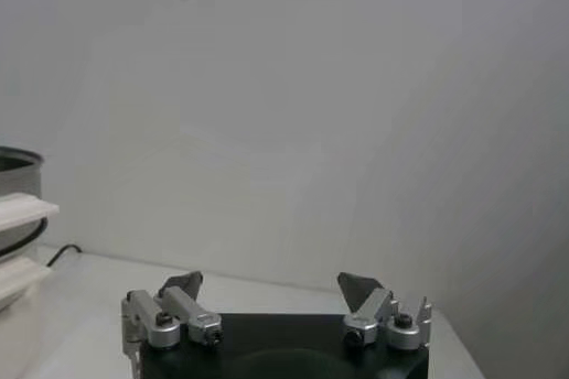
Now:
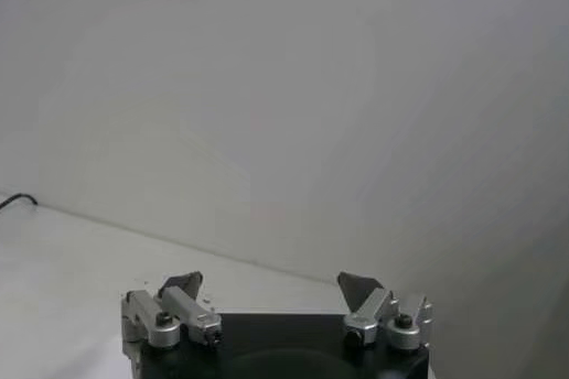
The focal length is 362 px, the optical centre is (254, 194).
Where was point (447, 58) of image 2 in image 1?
[456, 74]
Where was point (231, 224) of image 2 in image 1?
[266, 250]
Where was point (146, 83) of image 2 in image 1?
[172, 128]
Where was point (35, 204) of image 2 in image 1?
[80, 252]
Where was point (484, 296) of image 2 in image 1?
[520, 294]
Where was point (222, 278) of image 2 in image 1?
[266, 304]
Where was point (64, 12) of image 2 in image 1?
[89, 72]
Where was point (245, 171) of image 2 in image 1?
[275, 200]
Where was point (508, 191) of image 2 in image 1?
[531, 190]
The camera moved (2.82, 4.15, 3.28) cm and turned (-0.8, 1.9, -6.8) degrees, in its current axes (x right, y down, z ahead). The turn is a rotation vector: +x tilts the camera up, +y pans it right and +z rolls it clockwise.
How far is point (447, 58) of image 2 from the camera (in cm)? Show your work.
In image 1: (456, 74)
Lens distortion: small
Corrected for the turn = (456, 74) rotated by (0.8, -1.9, 6.8) degrees = (454, 94)
Shift in y = 94 − 58 = 36 px
Pixels from centre = 94 − 194 = -100 px
Depth = (focal length × move down − pixels from centre × move ahead) / shift = (362 × 4.15 − (-100) × 3.28) / 36 = (1502.3 − (-328)) / 36 = 1830.3 / 36 = 50.8 cm
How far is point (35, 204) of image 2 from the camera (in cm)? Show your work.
In image 1: (80, 252)
Lens distortion: small
Corrected for the turn = (80, 252) rotated by (0.8, -1.9, 6.8) degrees = (60, 226)
Shift in x = 60 − 35 = 25 px
Pixels from centre = 60 − 254 = -194 px
Depth = (focal length × move right − pixels from centre × move ahead) / shift = (362 × 2.82 − (-194) × 3.28) / 25 = (1020.84 − (-636.32)) / 25 = 1657.16 / 25 = 66.3 cm
